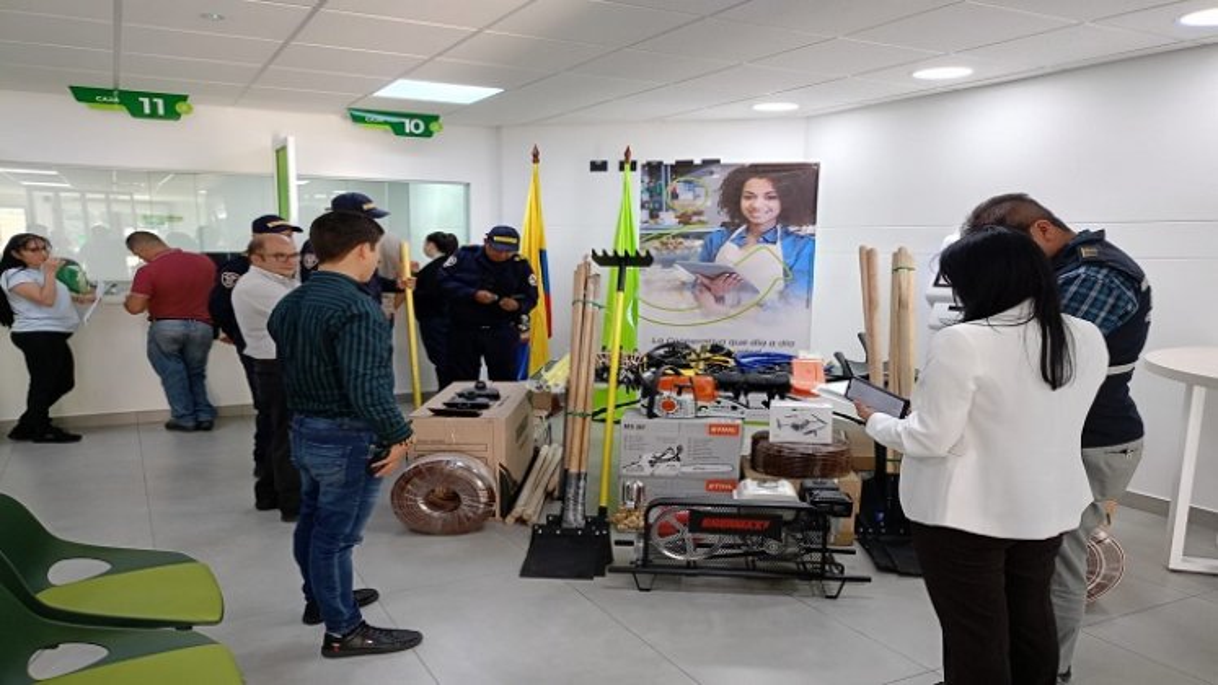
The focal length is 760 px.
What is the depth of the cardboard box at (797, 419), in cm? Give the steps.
Edge pixels: (768, 421), (833, 421)
Actual size: about 31.4 cm
Apparent size = 833 - 768 = 65 px
Depth = focal length * actual size / apparent size = 760 * 31.4 / 65 = 367.1 cm
